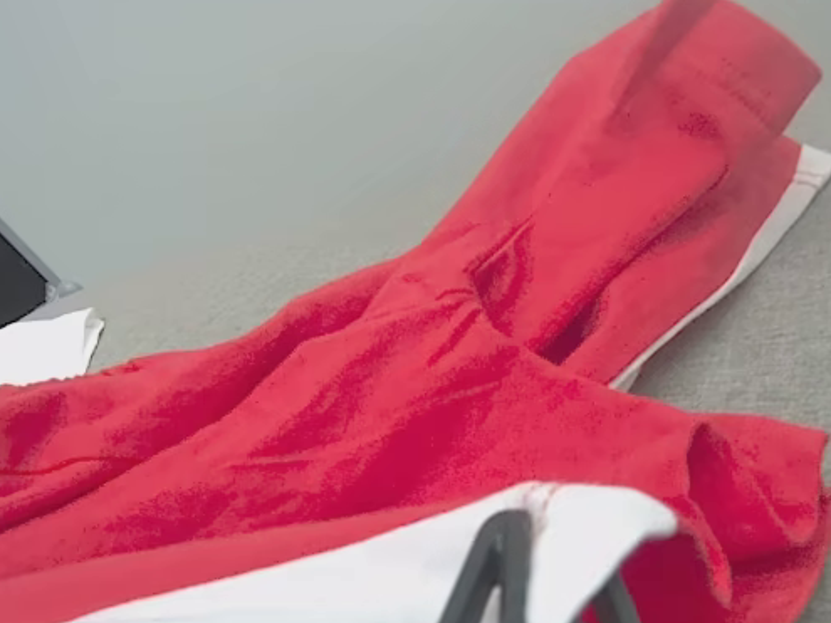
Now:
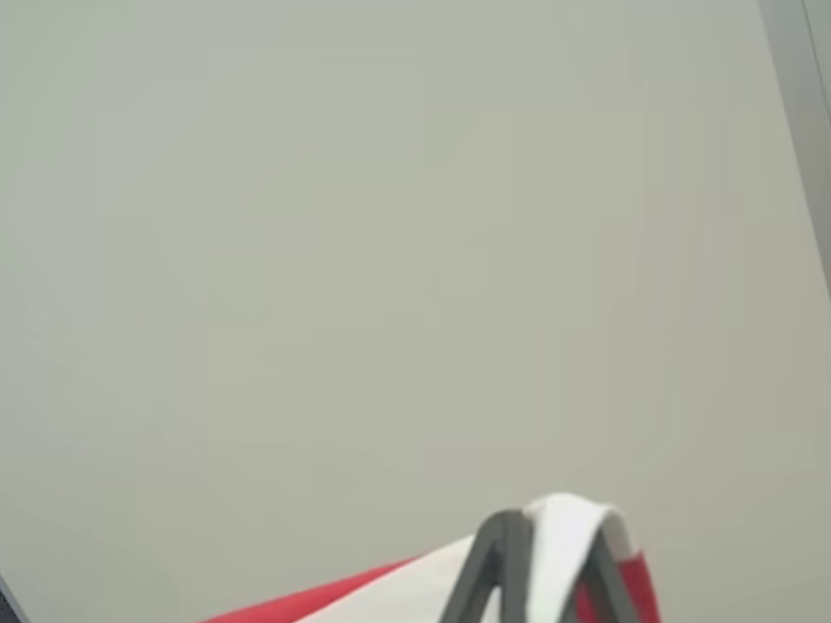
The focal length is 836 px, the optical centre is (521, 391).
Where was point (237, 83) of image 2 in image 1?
out of view
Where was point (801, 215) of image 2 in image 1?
out of view
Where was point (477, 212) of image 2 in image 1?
out of view
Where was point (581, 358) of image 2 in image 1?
out of view
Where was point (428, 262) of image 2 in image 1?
out of view
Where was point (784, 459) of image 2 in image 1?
out of view
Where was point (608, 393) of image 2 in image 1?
out of view
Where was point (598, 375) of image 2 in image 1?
out of view
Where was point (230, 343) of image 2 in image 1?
out of view
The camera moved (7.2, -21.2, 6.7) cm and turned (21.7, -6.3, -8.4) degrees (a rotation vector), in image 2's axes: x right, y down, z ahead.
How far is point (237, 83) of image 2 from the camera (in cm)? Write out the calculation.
Match in image 1: out of view, so can't triangulate
Depth ≈ 51.2 cm
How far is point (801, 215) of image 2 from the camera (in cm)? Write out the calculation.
Match in image 1: out of view, so can't triangulate
Depth ≈ 40.4 cm
